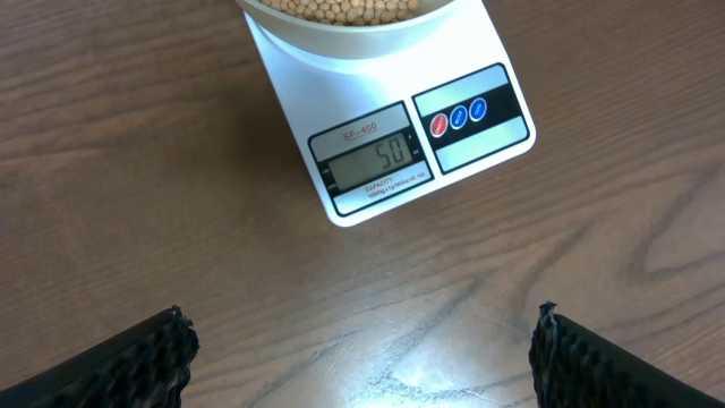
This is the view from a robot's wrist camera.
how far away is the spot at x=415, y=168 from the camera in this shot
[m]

0.238 metres

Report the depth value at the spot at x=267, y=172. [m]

0.248 metres

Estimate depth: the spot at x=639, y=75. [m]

0.270 metres

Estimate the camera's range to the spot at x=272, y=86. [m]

0.254 metres

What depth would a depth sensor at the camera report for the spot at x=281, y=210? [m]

0.246 metres

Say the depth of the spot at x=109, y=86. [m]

0.248 metres

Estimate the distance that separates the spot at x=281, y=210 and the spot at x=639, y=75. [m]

0.279 metres

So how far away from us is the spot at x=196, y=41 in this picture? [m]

0.254 metres

